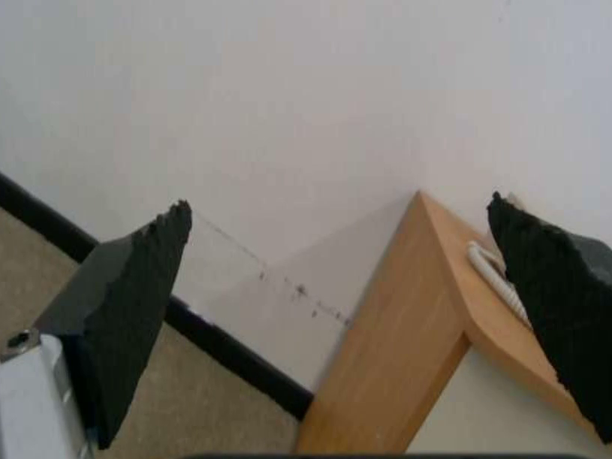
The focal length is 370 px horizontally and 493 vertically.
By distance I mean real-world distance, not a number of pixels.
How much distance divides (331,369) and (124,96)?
0.554m

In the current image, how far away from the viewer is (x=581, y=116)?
1.897 ft

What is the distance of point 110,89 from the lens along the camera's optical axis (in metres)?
0.666

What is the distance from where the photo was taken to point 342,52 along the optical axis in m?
0.597

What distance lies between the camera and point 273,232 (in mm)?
705

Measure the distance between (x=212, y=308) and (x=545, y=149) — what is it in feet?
2.160

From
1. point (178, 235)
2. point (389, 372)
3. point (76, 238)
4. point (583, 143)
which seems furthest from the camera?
point (76, 238)

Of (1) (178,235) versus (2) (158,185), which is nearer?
(1) (178,235)

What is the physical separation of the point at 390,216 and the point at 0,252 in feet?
2.360

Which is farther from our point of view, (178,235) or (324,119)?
(324,119)

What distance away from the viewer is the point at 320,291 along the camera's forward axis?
2.392 ft

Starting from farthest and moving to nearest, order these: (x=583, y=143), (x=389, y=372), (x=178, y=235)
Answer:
1. (x=583, y=143)
2. (x=389, y=372)
3. (x=178, y=235)

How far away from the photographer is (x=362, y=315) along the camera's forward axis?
2.221 feet

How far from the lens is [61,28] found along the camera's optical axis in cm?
64.8

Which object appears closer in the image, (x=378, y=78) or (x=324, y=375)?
(x=378, y=78)

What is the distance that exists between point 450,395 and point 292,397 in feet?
1.634

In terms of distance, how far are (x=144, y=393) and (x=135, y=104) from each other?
0.387m

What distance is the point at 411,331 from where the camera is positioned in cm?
46.2

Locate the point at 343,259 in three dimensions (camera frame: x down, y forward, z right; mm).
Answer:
(43, 702, 72)

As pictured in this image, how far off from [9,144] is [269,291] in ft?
1.823

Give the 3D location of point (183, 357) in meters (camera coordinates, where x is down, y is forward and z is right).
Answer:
(0.194, 0.749, -0.247)

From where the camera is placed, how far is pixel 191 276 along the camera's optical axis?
29.79 inches

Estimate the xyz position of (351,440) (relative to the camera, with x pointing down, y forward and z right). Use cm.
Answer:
(21.9, 51.0, 6.3)
